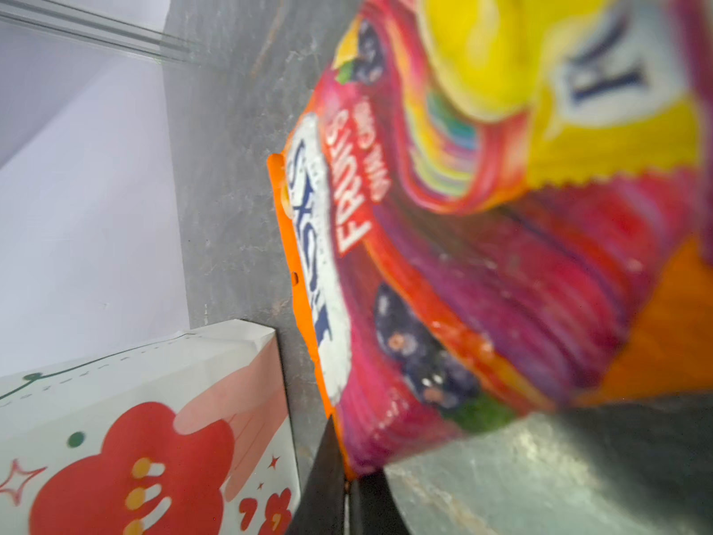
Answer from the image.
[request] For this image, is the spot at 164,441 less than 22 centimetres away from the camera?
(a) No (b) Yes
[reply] (b) Yes
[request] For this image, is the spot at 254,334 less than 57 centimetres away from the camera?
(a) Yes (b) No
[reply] (a) Yes
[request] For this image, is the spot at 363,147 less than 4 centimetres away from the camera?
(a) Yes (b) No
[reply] (b) No
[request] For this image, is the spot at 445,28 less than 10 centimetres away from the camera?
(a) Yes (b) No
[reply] (a) Yes
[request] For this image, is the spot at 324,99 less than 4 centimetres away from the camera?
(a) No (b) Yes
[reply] (a) No
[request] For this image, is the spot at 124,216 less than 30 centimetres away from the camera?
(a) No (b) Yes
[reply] (a) No
